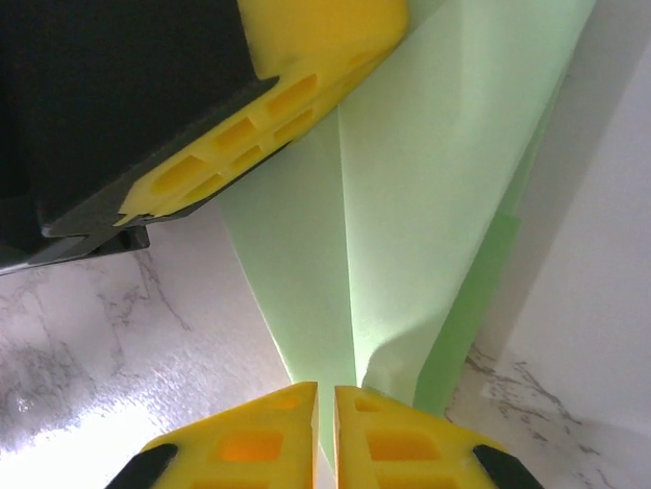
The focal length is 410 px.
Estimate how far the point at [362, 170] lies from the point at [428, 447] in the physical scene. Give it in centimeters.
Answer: Approximately 5.8 centimeters
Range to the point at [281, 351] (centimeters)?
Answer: Approximately 11.4 centimeters
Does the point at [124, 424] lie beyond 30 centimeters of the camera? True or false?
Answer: False
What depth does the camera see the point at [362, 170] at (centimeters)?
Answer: Approximately 9.4 centimeters
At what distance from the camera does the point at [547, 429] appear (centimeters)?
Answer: Approximately 8.0 centimeters
